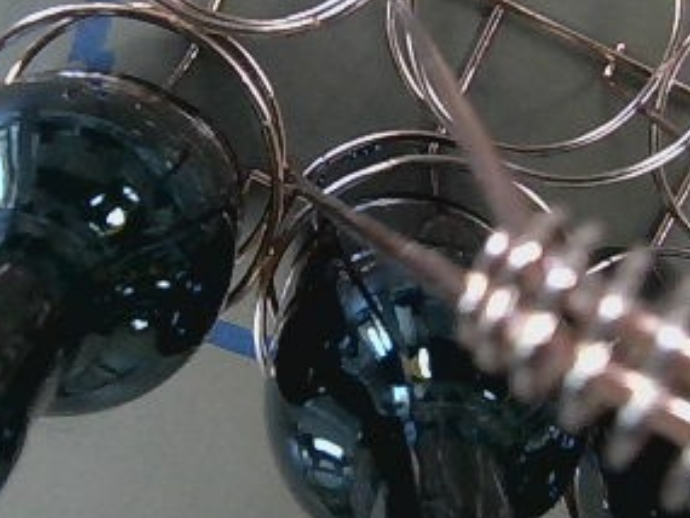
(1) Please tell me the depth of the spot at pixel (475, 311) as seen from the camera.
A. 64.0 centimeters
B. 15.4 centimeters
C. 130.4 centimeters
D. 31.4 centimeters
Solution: B
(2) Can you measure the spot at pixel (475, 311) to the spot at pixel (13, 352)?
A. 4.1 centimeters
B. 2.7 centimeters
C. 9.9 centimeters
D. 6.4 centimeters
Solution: D
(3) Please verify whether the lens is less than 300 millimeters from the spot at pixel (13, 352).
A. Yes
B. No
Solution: A
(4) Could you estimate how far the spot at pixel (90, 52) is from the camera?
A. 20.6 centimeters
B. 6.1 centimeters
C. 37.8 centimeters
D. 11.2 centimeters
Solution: C
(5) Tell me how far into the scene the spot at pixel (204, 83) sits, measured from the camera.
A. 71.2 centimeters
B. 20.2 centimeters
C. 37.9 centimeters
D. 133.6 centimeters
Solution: C
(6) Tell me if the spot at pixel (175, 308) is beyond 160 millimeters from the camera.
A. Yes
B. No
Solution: A
